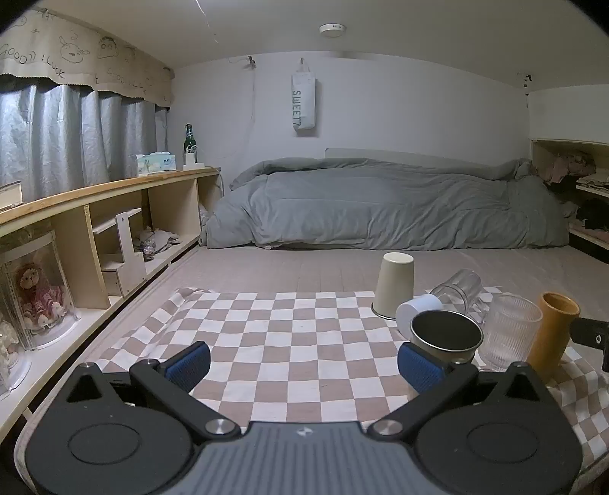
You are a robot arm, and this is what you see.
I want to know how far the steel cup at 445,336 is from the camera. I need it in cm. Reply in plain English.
30.4 centimetres or so.
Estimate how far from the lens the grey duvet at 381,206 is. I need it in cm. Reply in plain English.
112.2 centimetres.
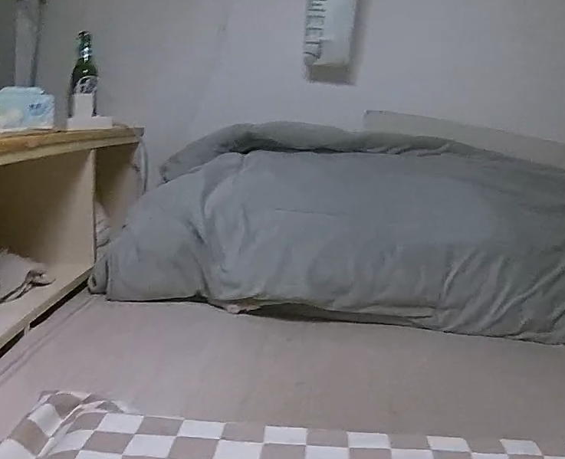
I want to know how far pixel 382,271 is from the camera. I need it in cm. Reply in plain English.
107.5 centimetres or so.
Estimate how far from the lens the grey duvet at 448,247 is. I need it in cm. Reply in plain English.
110.7 centimetres.
